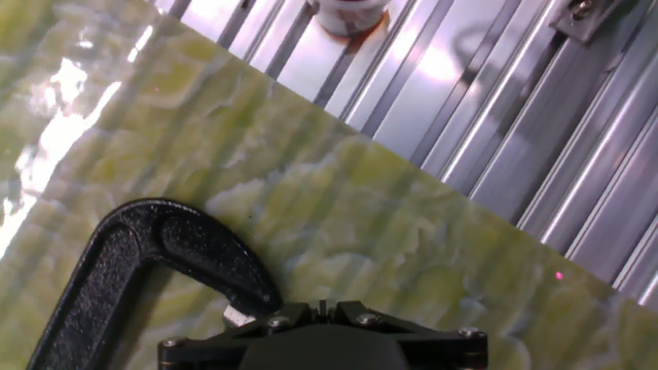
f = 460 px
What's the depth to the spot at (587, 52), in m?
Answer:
It's about 0.320 m away.
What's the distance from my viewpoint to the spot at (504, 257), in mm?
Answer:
I'd say 322 mm.
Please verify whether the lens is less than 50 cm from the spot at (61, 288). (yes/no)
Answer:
yes
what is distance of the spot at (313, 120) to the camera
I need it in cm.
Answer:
Maybe 32.5 cm.
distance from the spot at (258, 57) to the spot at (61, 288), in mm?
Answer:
roughly 217 mm
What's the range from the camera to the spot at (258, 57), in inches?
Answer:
Roughly 12.9 in.
